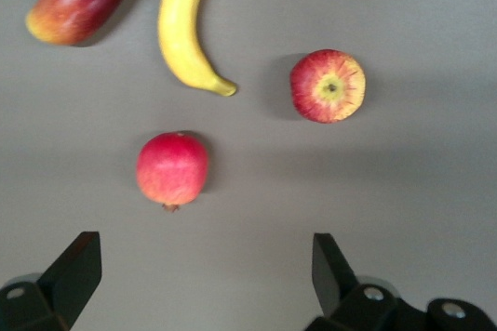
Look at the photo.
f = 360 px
If the robot shifts sideways to the camera's right, does it go toward or away from the apple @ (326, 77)? toward
Trimming the image from the bottom edge upward, which of the apple or the glossy red fruit @ (173, 161) stays visible longer? the apple
Cropping steadily from the left border, which object starts losing pixels first: the apple or the glossy red fruit @ (173, 161)? the glossy red fruit
If I rotate the picture 90 degrees clockwise, is the gripper below or above the glossy red fruit @ (173, 161)? below
